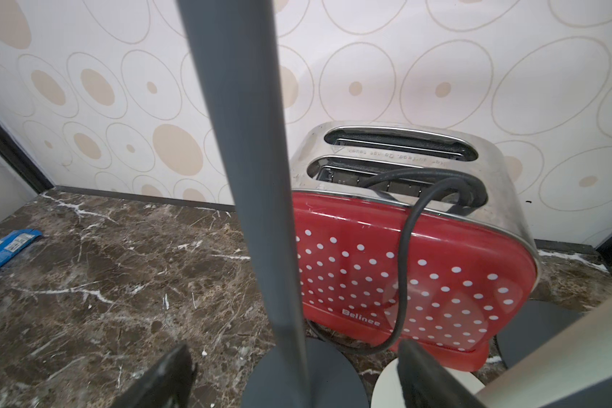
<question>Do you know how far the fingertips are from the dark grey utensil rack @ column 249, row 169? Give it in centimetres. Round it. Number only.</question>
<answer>7</answer>
